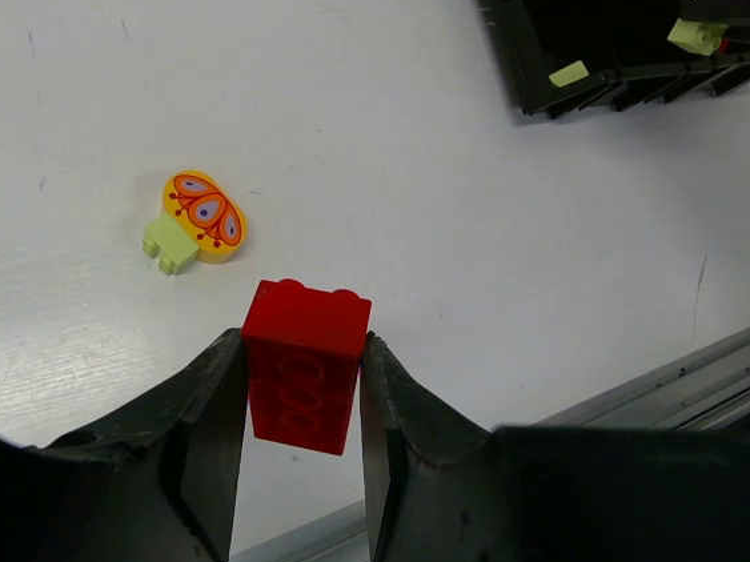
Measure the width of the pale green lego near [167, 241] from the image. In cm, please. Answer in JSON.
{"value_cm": 3.5}

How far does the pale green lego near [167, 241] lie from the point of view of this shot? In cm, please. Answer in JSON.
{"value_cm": 33.5}

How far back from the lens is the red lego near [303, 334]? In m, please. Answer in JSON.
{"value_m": 0.136}

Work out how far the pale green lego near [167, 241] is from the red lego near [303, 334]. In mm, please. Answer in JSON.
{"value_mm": 225}

